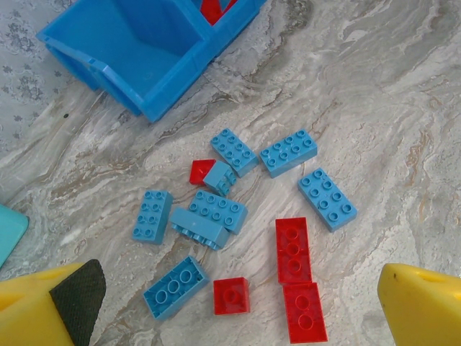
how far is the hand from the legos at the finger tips roughly 257 mm
